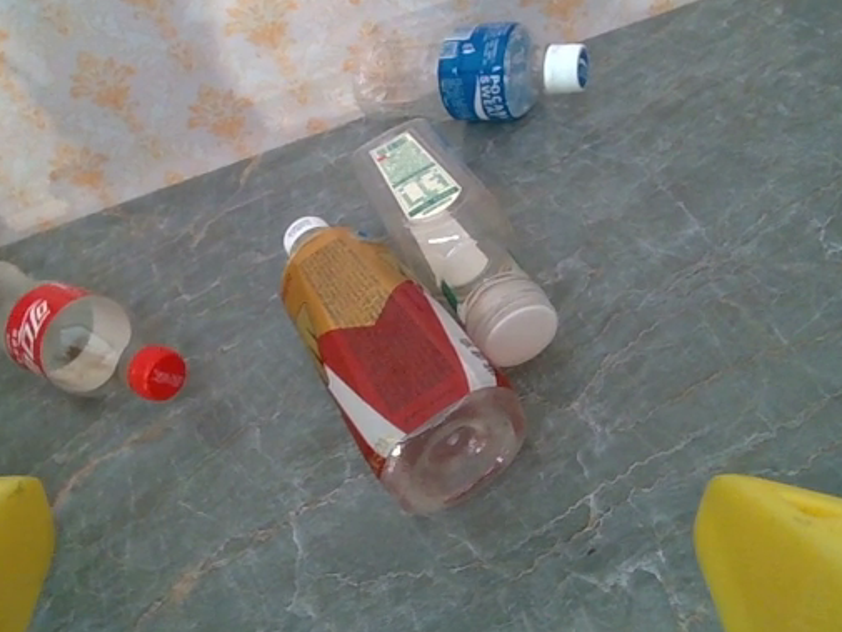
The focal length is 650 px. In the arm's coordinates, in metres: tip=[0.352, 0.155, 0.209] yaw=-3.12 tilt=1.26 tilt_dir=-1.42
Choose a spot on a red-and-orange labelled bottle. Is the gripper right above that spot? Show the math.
Red-and-orange labelled bottle: pixel (397, 357)
Where the gripper would land: below the image
Gap right in the image ≈ -0.040 m
Gap up in the image ≈ 0.123 m
Image right, in the arm's axes = (cos(yaw), sin(yaw)) = (cos(-3.12), sin(-3.12)) = (-1.000, -0.022)
Image up, in the arm's axes = (-sin(yaw), cos(yaw)) = (0.022, -1.000)
Move = gap right * image right + gap up * image up = -0.040 * (-1.000, -0.022) + 0.123 * (0.022, -1.000) = (0.043, -0.122) m
Goal = tip + move = (0.352, 0.155) + (0.043, -0.122) = (0.395, 0.033) m
Length of the move = sqrt(0.043^2 + (-0.122)^2) = 0.129 m
Lined up (within 0.02 m)? 0.129 >= 0.02, so no
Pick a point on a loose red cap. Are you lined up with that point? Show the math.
Loose red cap: pixel (159, 372)
Where the gripper would land: below the image
Gap right in the image ≈ -0.190 m
Gap up in the image ≈ 0.172 m
Image right, in the arm's axes = (cos(yaw), sin(yaw)) = (cos(-3.12), sin(-3.12)) = (-1.000, -0.022)
Image up, in the arm's axes = (-sin(yaw), cos(yaw)) = (0.022, -1.000)
Move = gap right * image right + gap up * image up = -0.190 * (-1.000, -0.022) + 0.172 * (0.022, -1.000) = (0.194, -0.168) m
Goal = tip + move = (0.352, 0.155) + (0.194, -0.168) = (0.546, -0.013) m
Length of the move = sqrt(0.194^2 + (-0.168)^2) = 0.257 m
Lined up (within 0.02 m)? 0.257 >= 0.02, so no
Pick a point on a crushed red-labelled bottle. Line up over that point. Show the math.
Crushed red-labelled bottle: pixel (55, 336)
Where the gripper would land: below the image
Gap right in the image ≈ -0.256 m
Gap up in the image ≈ 0.201 m
Image right, in the arm's axes = (cos(yaw), sin(yaw)) = (cos(-3.12), sin(-3.12)) = (-1.000, -0.022)
Image up, in the arm's axes = (-sin(yaw), cos(yaw)) = (0.022, -1.000)
Move = gap right * image right + gap up * image up = -0.256 * (-1.000, -0.022) + 0.201 * (0.022, -1.000) = (0.260, -0.195) m
Goal = tip + move = (0.352, 0.155) + (0.260, -0.195) = (0.612, -0.040) m
Length of the move = sqrt(0.260^2 + (-0.195)^2) = 0.325 m
Lined up to begin with (within 0.02 m)? 0.325 >= 0.02, so no
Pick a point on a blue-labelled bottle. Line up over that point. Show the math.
Blue-labelled bottle: pixel (497, 74)
Where the gripper would land: below the image
Gap right in the image ≈ 0.029 m
Gap up in the image ≈ 0.333 m
Image right, in the arm's axes = (cos(yaw), sin(yaw)) = (cos(-3.12), sin(-3.12)) = (-1.000, -0.022)
Image up, in the arm's axes = (-sin(yaw), cos(yaw)) = (0.022, -1.000)
Move = gap right * image right + gap up * image up = 0.029 * (-1.000, -0.022) + 0.333 * (0.022, -1.000) = (-0.022, -0.334) m
Goal = tip + move = (0.352, 0.155) + (-0.022, -0.334) = (0.330, -0.179) m
Length of the move = sqrt((-0.022)^2 + (-0.334)^2) = 0.335 m
Lined up to begin with (within 0.02 m)? 0.335 >= 0.02, so no
